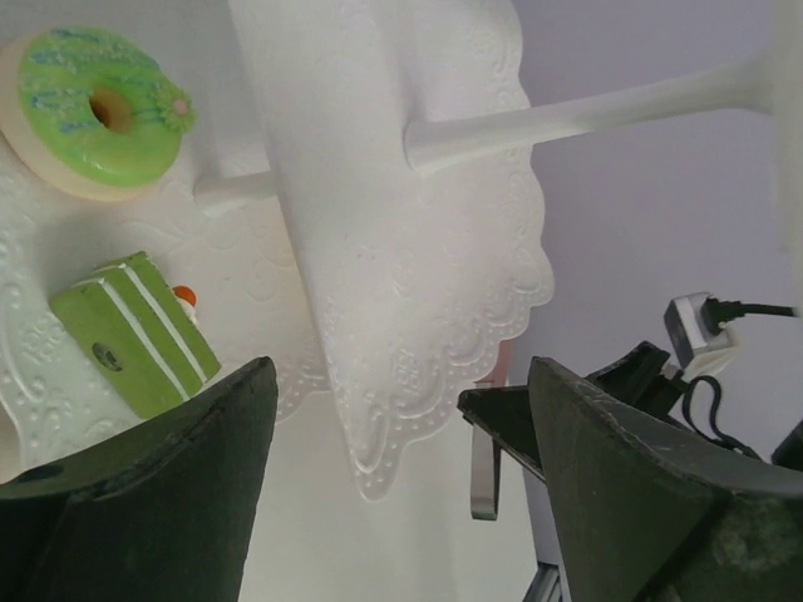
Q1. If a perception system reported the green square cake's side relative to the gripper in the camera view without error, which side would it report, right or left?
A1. left

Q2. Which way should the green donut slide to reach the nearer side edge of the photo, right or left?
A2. left

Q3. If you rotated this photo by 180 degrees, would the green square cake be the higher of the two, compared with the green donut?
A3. yes

